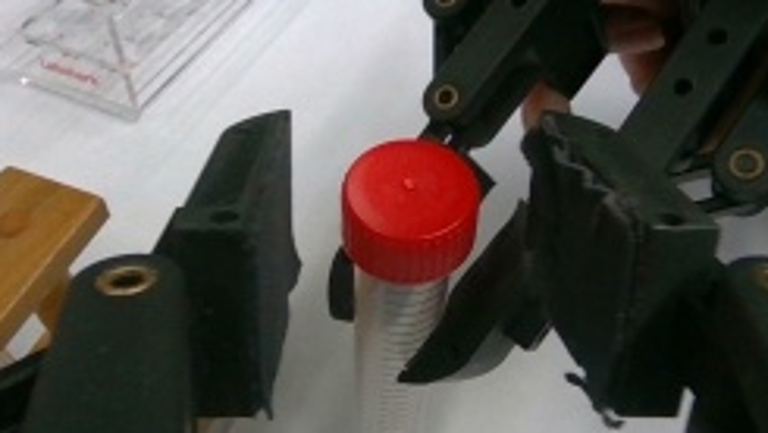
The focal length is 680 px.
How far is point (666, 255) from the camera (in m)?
0.07
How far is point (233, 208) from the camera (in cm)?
7.7
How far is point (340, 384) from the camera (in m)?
0.25
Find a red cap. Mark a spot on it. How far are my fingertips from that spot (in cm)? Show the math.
Where the fingertips would meet: pixel (409, 190), depth ≈ 11.4 cm
Red cap: pixel (409, 186), depth ≈ 10.2 cm
Forward = object depth - fingertip depth = 10.2 - 11.4 = -1.2 cm
Right of the fingertips ≈ -0.1 cm
Down from the fingertips ≈ -0.1 cm
Distance = √(forward² + right² + down²) = √((-1.2)² + (-0.1)² + (-0.1)²) = 1.2 cm
